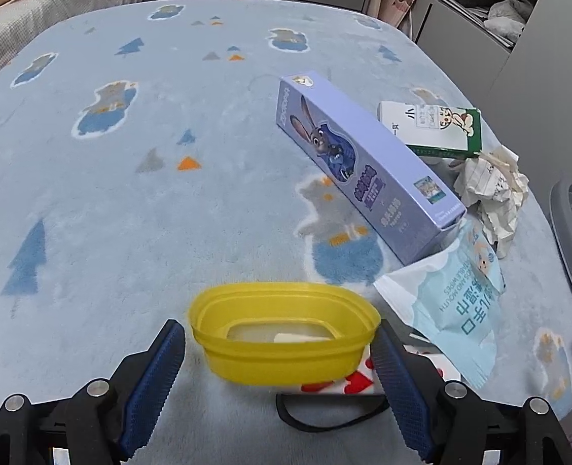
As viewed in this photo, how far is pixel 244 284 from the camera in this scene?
0.452 ft

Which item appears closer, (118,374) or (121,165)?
(118,374)

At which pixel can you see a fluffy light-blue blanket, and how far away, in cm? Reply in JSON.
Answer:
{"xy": [83, 191], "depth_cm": 17.6}

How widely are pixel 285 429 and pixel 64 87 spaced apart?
360mm

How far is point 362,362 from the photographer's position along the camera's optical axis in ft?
0.35

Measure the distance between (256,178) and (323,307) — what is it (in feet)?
0.34

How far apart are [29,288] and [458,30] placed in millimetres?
1221

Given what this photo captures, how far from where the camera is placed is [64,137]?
20.2cm

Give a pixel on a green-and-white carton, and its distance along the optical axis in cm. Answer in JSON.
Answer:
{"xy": [433, 128], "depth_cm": 20.3}

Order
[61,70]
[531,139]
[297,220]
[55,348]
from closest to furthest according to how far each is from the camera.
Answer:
[55,348], [297,220], [61,70], [531,139]

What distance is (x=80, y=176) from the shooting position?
183 mm

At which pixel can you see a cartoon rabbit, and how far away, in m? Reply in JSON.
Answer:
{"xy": [333, 147], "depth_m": 0.193}

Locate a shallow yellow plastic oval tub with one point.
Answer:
[283, 336]

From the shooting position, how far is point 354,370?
0.10 metres

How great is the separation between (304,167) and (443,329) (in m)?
0.14

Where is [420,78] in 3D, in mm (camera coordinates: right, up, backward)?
(178, 207, -352)

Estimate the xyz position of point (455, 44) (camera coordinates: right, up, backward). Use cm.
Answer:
(58.1, 65.7, -81.6)

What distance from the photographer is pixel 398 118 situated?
21.2 centimetres

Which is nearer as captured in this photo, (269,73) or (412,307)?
(412,307)

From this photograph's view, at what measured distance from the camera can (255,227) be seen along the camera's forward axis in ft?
0.59

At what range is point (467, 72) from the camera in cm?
78.3
